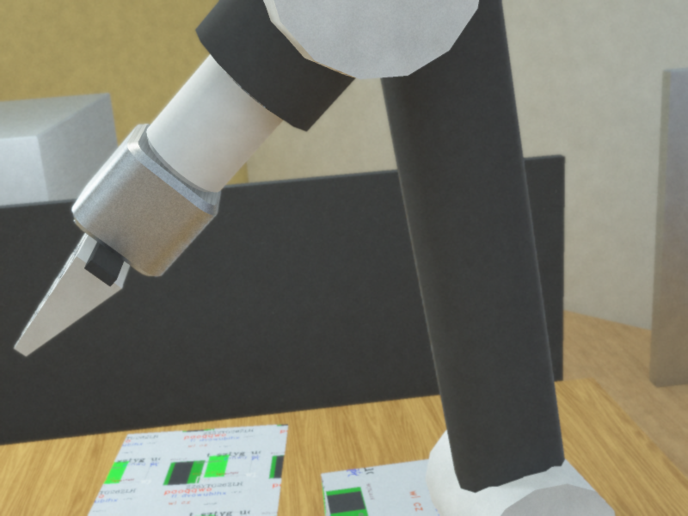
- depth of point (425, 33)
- around 35.3 centimeters
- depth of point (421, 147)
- around 45.1 centimeters
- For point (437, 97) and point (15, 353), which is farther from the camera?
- point (15, 353)
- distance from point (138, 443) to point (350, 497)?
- around 36.7 centimeters
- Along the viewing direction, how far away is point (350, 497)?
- around 79.9 centimeters
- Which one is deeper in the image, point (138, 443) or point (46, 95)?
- point (46, 95)
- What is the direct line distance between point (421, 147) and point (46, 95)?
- around 402.8 centimeters
